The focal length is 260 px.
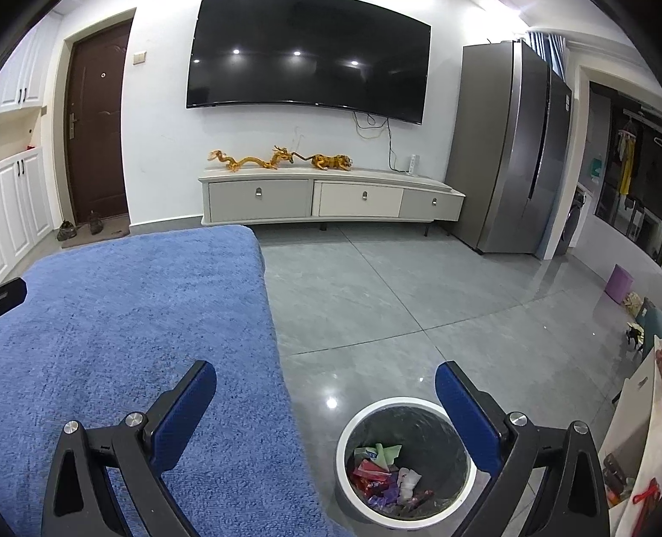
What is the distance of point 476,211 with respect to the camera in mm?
1718

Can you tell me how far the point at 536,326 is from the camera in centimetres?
108.1

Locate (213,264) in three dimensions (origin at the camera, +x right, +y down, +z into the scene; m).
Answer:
(-0.175, -0.008, 0.367)

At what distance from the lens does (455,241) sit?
1.927 meters

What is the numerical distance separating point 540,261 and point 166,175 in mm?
3136

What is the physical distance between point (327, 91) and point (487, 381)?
67.38 inches

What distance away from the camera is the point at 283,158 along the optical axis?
145.7cm

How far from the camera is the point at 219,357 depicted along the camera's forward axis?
0.226 m

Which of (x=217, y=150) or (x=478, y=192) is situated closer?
(x=217, y=150)

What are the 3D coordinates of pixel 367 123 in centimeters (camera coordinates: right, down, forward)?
(25.1, -100.3, 159.7)

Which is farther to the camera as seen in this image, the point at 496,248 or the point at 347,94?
the point at 496,248

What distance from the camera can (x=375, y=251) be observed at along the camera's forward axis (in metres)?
1.556

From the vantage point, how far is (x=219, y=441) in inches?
6.09

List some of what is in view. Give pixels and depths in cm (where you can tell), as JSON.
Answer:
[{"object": "steel fridge", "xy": [509, 153], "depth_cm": 134.0}, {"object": "purple stool", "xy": [619, 283]}, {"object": "TV cabinet", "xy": [330, 198], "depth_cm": 151.1}, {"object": "blue rug", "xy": [137, 332], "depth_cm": 23.1}, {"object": "round trash bin", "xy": [352, 427], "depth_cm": 37.2}]

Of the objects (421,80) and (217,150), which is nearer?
(217,150)

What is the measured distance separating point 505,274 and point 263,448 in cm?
187.8

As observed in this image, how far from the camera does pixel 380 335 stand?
94.7 centimetres

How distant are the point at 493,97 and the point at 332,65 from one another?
1.144 m
